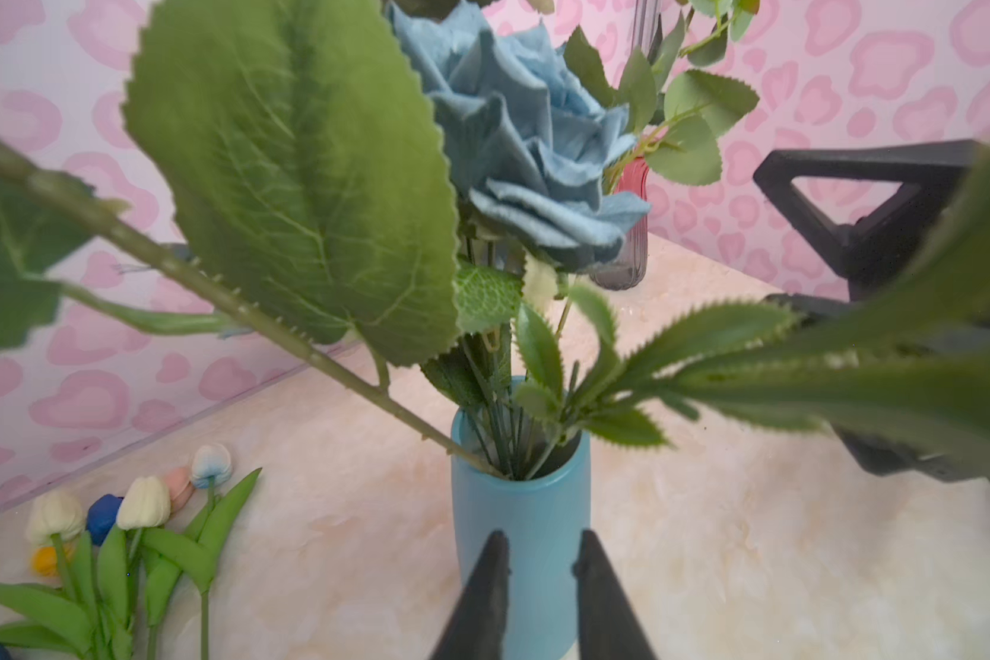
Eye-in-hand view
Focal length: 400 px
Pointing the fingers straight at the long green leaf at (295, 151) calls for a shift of 1.7 inches left and 3.2 inches up.
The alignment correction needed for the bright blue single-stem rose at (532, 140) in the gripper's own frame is 0.0 inches left and 3.2 inches up.
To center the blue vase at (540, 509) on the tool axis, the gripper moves 0.1 inches right and 2.8 inches down.
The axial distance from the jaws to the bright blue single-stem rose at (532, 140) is 1.6 inches.
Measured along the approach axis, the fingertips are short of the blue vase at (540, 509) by 2.8 inches.
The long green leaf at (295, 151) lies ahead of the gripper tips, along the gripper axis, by 0.7 inches.
